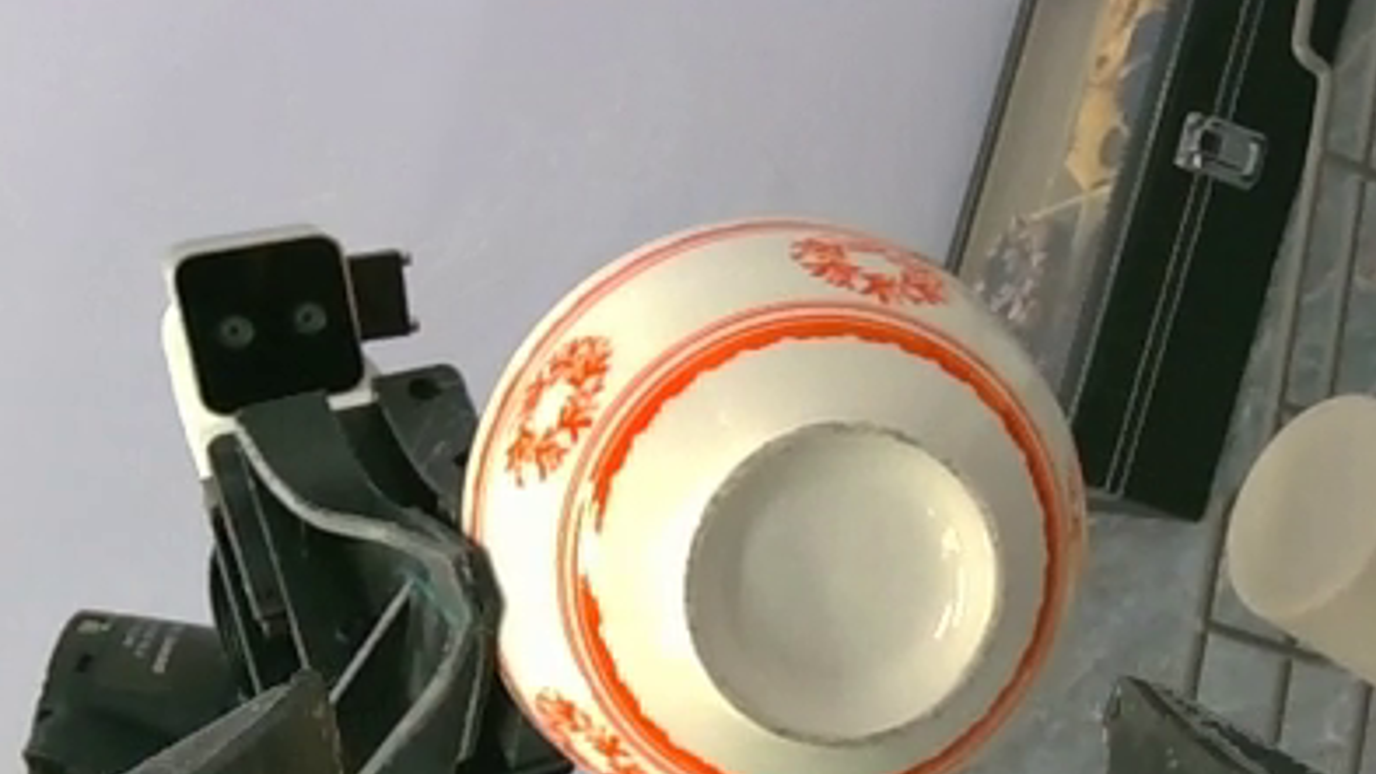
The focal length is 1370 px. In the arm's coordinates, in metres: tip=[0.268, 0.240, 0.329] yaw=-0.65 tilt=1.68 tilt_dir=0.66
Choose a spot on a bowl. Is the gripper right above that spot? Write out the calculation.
Bowl: at (782, 502)
Going straight down, the gripper lands: right of the image
Offset right in the image ≈ -0.004 m
Offset up in the image ≈ 0.055 m
Image right, in the arm's axes = (cos(yaw), sin(yaw)) = (cos(-0.65), sin(-0.65)) = (0.796, -0.605)
Image up, in the arm's axes = (-sin(yaw), cos(yaw)) = (0.605, 0.796)
Move = offset right * image right + offset up * image up = -0.004 * (0.796, -0.605) + 0.055 * (0.605, 0.796) = (0.030, 0.046) m
Target = tip + move = (0.268, 0.240) + (0.030, 0.046) = (0.298, 0.286) m
Length of the move = sqrt(0.030^2 + 0.046^2) = 0.055 m
Lined up (within 0.02 m)? 0.055 >= 0.02, so no
